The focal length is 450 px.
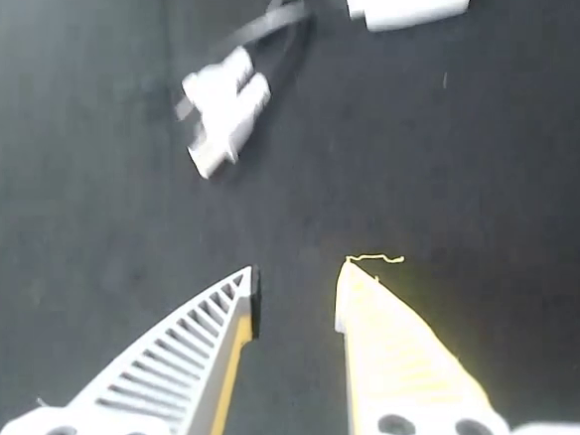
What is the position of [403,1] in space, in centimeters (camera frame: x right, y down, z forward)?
(5.5, -10.5, 22.0)

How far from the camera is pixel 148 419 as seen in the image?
0.075 metres

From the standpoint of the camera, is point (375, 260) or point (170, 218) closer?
point (375, 260)

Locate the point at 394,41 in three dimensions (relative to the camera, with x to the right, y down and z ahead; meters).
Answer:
(0.052, -0.088, 0.226)

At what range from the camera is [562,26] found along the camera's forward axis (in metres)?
0.208

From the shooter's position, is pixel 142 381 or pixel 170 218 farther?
pixel 170 218

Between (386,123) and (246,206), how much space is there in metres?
0.075

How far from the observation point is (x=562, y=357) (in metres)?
0.162

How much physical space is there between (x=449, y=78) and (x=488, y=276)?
0.093m

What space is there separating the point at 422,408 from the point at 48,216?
22.2cm

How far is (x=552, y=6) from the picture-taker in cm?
21.3

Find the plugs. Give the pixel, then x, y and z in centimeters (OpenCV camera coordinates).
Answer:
(223,116), at (-3.2, -4.9, 21.9)

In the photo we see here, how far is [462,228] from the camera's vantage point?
0.605ft

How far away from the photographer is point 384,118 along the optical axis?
0.690 ft

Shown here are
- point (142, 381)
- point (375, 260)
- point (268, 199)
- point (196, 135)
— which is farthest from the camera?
point (196, 135)

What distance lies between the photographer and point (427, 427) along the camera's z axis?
74mm

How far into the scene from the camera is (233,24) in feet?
0.844

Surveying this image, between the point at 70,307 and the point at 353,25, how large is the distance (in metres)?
0.200
